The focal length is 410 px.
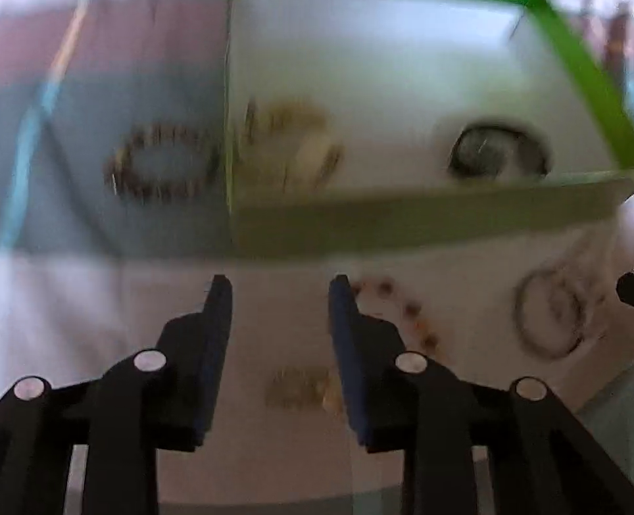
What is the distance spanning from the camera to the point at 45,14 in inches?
10.82

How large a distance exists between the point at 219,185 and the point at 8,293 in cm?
15.0

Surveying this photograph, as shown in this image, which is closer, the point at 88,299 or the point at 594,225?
the point at 88,299

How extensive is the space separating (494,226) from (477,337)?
0.217 feet

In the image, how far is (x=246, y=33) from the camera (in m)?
0.285

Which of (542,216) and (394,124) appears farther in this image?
(394,124)

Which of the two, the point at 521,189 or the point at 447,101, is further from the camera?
the point at 447,101

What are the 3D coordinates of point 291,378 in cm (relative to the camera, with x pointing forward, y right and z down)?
(20.2, -1.2, 6.3)

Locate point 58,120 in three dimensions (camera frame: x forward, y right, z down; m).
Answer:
(0.236, -0.186, -0.092)

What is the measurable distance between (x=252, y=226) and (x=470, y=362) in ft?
0.473

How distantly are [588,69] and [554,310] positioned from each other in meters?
0.189

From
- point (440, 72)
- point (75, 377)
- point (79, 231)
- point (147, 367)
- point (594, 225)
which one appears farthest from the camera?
point (440, 72)

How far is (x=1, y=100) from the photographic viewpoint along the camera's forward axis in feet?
0.768

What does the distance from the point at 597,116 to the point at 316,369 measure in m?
0.278

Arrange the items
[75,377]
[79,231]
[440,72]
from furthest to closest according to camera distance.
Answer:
1. [440,72]
2. [79,231]
3. [75,377]

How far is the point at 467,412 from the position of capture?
70 millimetres

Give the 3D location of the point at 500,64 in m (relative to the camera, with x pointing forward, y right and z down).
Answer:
(0.314, 0.174, -0.168)

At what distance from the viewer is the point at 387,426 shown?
0.071 m

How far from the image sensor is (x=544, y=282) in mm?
240

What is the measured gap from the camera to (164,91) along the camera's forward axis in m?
0.257

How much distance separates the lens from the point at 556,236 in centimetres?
25.4

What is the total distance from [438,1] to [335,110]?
0.482 ft

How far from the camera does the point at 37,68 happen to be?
0.250 metres
